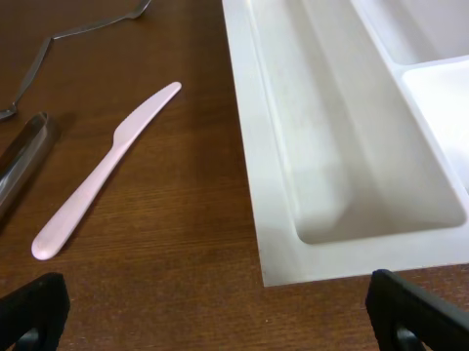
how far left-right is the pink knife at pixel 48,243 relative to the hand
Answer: left by 0.116 m
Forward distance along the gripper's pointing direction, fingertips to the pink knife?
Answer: roughly 0.102 m
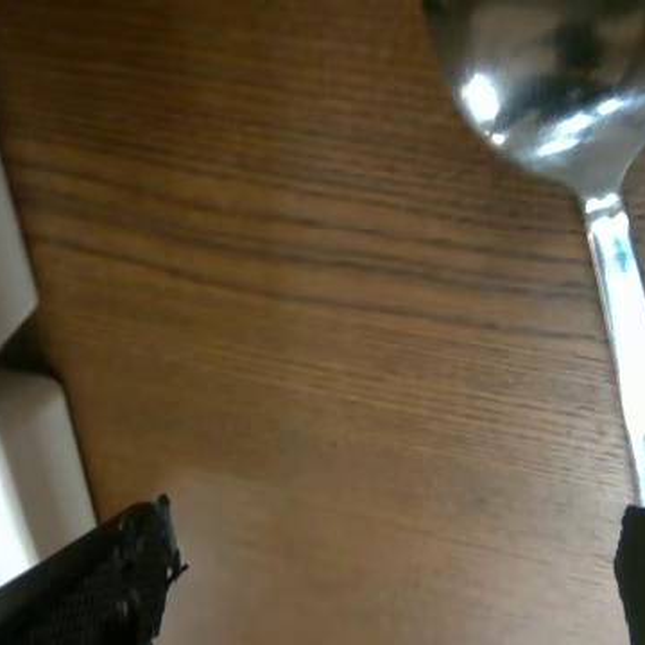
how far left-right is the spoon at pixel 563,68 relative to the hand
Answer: right by 0.031 m
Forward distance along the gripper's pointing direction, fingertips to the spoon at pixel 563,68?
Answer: roughly 0.041 m
